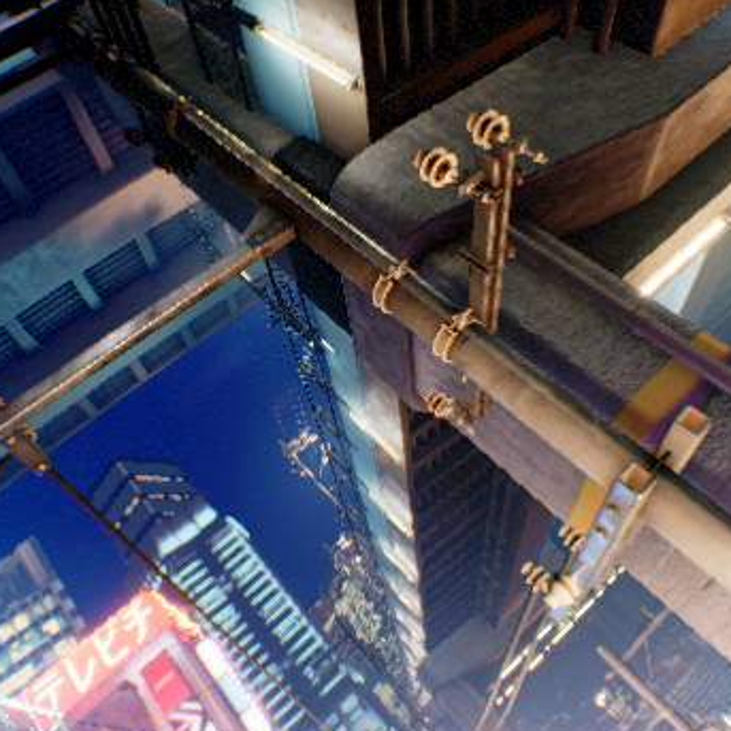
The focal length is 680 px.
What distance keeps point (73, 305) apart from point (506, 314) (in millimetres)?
22638

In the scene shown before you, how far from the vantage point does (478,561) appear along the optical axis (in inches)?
1166

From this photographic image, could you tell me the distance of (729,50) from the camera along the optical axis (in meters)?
8.63

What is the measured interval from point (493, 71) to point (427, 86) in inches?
59.8

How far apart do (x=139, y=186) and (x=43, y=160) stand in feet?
10.2

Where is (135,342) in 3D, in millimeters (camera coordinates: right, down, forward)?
(-1077, -116, 3124)

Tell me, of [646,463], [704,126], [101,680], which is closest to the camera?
[646,463]

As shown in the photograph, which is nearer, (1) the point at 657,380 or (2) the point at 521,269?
(1) the point at 657,380

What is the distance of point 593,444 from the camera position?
2547 mm

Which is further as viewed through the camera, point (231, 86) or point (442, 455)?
point (442, 455)

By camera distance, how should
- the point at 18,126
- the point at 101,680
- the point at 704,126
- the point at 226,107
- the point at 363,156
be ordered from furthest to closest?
the point at 101,680 → the point at 18,126 → the point at 226,107 → the point at 704,126 → the point at 363,156

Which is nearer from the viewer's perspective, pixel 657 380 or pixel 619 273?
pixel 657 380

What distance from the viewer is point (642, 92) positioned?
8358mm

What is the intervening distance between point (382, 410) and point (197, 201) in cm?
1388

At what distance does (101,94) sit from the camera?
14223 mm

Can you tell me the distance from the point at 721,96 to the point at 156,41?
8897 millimetres

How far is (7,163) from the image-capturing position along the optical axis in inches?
809

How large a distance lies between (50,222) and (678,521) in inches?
915

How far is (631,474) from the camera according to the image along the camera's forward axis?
7.67 feet

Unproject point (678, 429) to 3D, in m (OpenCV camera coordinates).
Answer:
(1.05, 0.21, 2.36)

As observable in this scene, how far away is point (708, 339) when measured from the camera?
703 centimetres

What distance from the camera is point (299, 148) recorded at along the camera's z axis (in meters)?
9.41

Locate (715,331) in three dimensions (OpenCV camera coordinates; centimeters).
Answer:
(1721, -179, 3461)
